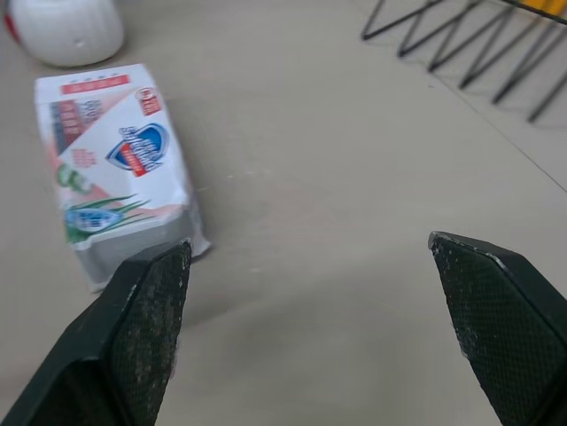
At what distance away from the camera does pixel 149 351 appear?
0.07 m

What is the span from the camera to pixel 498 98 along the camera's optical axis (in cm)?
30.8

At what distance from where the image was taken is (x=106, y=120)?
170 mm

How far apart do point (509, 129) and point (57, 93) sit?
31.9 centimetres

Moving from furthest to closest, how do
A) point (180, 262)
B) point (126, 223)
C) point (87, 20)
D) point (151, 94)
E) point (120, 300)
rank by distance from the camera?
point (87, 20) > point (151, 94) > point (126, 223) > point (180, 262) > point (120, 300)

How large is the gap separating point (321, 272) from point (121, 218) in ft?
0.33

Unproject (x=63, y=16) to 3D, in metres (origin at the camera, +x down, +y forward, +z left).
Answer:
(-0.134, 0.233, 0.151)

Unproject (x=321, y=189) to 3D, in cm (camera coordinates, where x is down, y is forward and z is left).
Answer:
(-1.6, 22.4, -2.2)

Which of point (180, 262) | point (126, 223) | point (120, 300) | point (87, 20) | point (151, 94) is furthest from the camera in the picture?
point (87, 20)

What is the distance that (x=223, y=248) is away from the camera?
18.8 centimetres

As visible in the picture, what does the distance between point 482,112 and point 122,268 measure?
12.37 inches

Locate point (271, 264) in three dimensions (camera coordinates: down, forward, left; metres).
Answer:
(0.026, 0.185, 0.008)

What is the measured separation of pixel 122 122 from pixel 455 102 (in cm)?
26.4

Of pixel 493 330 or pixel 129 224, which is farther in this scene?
pixel 129 224

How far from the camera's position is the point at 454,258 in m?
0.09

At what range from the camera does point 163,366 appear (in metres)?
0.08

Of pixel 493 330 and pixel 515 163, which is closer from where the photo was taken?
pixel 493 330

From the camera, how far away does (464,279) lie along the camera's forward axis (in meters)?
0.09

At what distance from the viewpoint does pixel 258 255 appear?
189 millimetres

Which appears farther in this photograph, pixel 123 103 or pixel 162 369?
pixel 123 103

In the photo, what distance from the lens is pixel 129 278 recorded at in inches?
2.75

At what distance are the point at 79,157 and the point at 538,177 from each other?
0.29m

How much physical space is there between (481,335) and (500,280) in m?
0.01
